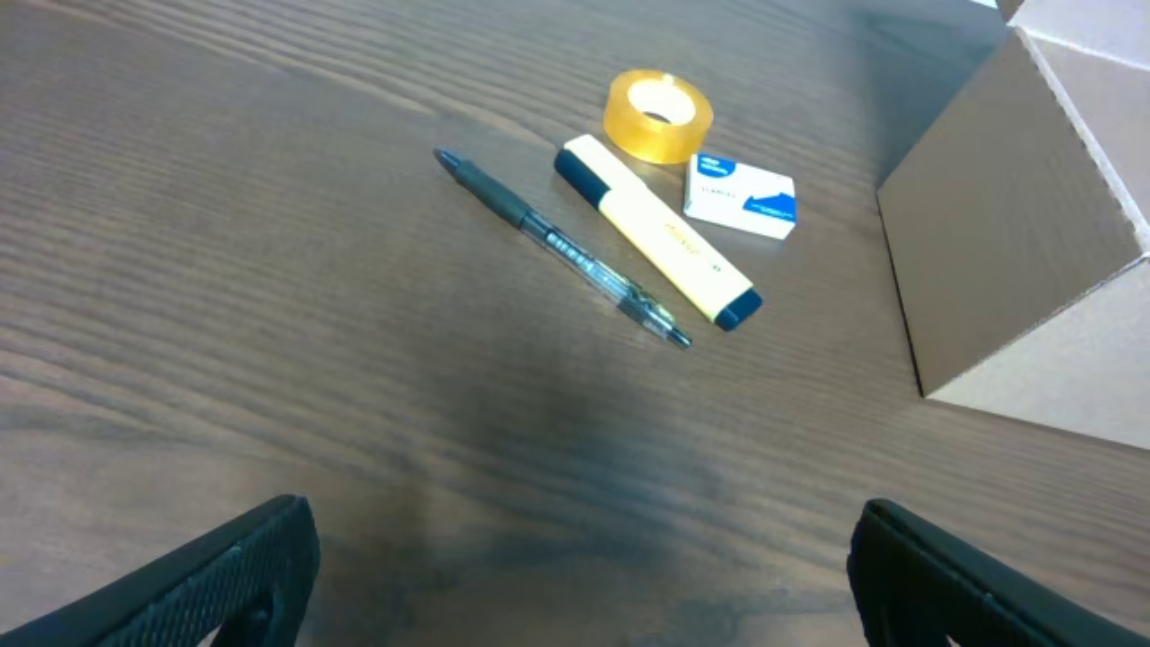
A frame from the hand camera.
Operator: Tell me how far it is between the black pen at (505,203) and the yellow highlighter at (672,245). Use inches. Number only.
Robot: 3.0
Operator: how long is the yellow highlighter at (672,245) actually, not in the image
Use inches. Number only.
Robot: 4.5
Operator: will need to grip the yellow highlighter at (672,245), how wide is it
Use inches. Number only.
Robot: 0.9
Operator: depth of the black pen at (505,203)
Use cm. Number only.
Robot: 25.5
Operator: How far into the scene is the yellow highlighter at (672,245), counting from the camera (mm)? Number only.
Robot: 255
